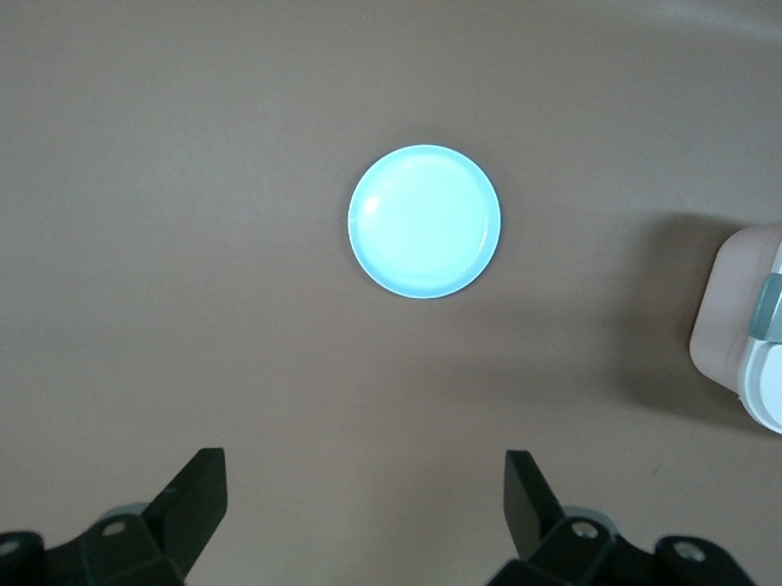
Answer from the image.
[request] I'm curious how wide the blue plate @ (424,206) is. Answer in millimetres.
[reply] About 186 mm across.
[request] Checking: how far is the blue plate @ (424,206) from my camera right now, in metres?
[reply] The depth is 0.588 m.
